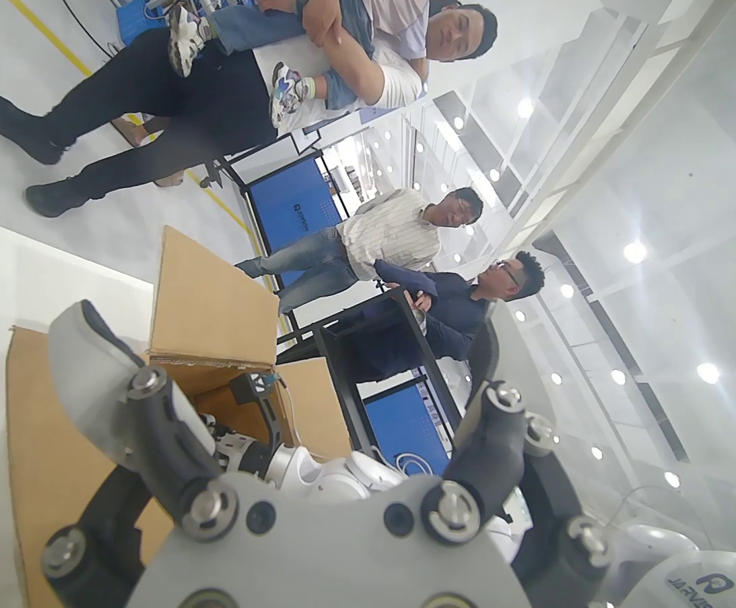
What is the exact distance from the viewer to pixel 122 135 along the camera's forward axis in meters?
1.625

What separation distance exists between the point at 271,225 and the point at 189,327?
3.427 meters

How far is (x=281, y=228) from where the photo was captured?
3460 millimetres

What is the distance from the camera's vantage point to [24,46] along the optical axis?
1078mm

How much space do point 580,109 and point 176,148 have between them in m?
5.202

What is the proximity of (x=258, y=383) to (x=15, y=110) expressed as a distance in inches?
56.95

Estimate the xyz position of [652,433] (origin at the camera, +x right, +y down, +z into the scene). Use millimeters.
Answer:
(4332, 1959, 5138)

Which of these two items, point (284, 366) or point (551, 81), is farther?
point (551, 81)

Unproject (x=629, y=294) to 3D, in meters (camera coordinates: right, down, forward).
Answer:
(3.886, -0.147, 5.045)

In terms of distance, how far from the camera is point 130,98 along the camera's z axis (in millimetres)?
958

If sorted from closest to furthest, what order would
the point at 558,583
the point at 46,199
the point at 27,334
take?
the point at 558,583 → the point at 27,334 → the point at 46,199

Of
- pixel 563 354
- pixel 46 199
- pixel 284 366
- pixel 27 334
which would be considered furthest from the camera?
pixel 563 354

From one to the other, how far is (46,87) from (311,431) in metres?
1.871

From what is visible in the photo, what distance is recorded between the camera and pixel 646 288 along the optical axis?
4.761m

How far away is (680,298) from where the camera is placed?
4.389m

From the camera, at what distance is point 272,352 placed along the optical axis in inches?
20.46

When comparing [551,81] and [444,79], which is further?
[551,81]

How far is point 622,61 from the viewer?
3769mm

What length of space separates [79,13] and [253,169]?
1.971m

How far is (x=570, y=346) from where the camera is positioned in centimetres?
623.4

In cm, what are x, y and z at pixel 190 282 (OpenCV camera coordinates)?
(-17.6, -2.1, 30.4)

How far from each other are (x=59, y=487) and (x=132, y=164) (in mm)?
1153
